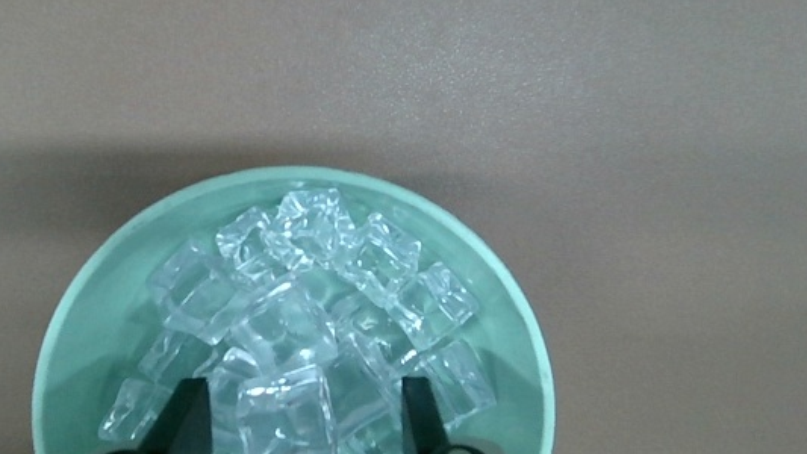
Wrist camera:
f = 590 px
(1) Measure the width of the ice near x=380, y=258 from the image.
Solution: 2.0cm wide.
